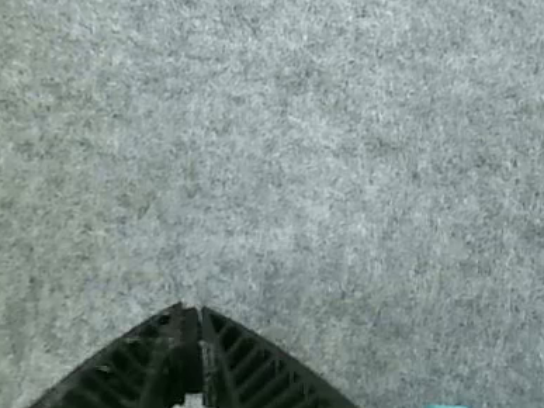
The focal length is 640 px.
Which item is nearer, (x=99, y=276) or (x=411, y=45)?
(x=99, y=276)

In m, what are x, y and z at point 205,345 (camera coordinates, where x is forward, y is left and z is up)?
(0.123, 0.013, -0.028)

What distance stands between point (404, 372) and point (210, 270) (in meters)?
0.061

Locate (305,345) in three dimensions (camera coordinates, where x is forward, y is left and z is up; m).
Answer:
(0.174, -0.009, -0.039)

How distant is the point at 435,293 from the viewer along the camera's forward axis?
7.37 inches

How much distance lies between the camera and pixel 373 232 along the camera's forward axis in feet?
0.614

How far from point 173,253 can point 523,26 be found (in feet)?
0.462

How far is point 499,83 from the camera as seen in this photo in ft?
0.699

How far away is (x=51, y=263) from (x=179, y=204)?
0.038 meters

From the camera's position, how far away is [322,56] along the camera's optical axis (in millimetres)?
200

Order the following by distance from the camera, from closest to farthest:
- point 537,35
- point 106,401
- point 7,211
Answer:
point 106,401, point 7,211, point 537,35

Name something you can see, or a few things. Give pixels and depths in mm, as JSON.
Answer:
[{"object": "counter", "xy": [297, 79], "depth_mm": 196}]

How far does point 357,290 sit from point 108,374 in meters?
0.091

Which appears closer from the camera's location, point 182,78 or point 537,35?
point 182,78

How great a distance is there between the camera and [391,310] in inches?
7.17

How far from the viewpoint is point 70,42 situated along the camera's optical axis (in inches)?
7.27

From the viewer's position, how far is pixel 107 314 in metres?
0.165

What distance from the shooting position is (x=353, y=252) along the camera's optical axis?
0.604 feet
